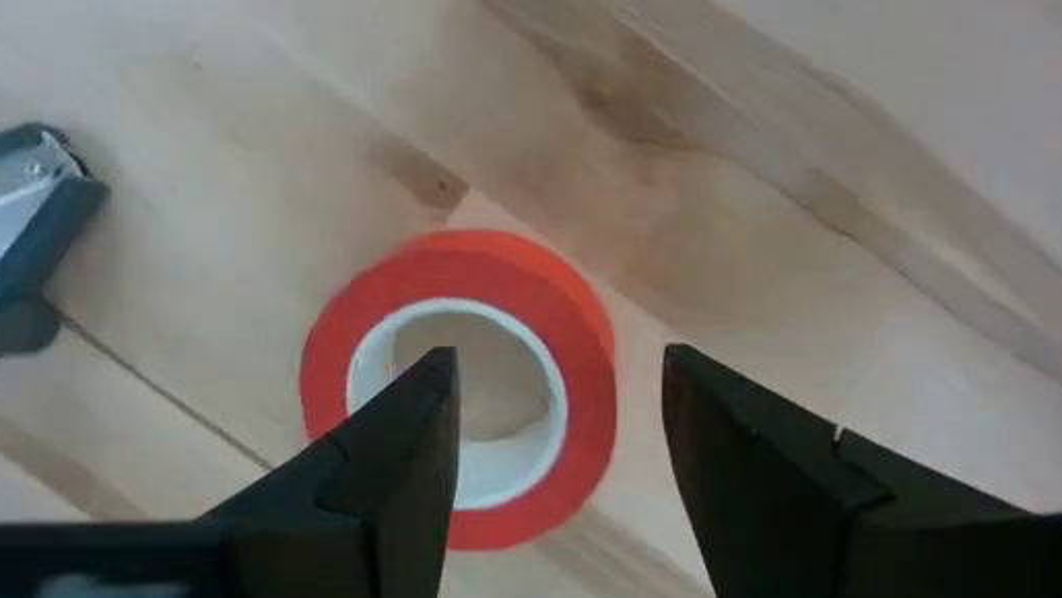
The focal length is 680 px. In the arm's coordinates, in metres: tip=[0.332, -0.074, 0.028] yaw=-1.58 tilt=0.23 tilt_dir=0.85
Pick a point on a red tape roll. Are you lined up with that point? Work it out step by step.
Red tape roll: pixel (481, 273)
Spot straight below the gripper: (584, 358)
Error right in the image: about -0.018 m
Error up in the image: about 0.015 m
Image right, in the arm's axes = (cos(yaw), sin(yaw)) = (cos(-1.58), sin(-1.58)) = (-0.009, -1.000)
Image up, in the arm's axes = (-sin(yaw), cos(yaw)) = (1.000, -0.009)
Move = error right * image right + error up * image up = -0.018 * (-0.009, -1.000) + 0.015 * (1.000, -0.009) = (0.015, 0.018) m
Target = tip + move = (0.332, -0.074) + (0.015, 0.018) = (0.347, -0.056) m
Length of the move = sqrt(0.015^2 + 0.018^2) = 0.023 m
Lined up (within 0.02 m)? 0.023 >= 0.02, so no
